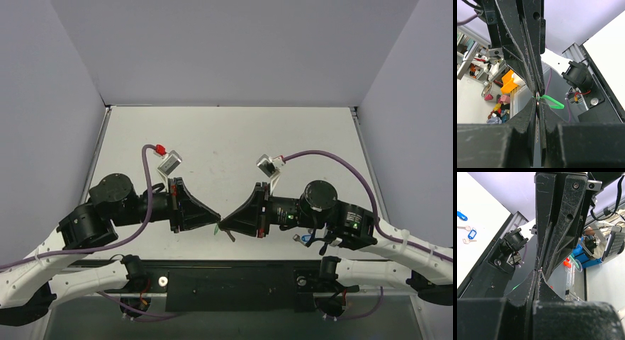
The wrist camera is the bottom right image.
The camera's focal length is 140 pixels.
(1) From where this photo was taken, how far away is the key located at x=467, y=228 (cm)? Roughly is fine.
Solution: 55
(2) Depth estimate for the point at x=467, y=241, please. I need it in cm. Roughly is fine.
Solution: 53
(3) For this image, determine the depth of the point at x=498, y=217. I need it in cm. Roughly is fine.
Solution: 69
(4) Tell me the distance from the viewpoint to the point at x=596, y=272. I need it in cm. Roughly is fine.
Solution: 266
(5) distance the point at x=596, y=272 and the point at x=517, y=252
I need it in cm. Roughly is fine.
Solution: 234
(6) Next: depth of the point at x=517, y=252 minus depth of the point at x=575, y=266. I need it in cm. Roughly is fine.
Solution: -38
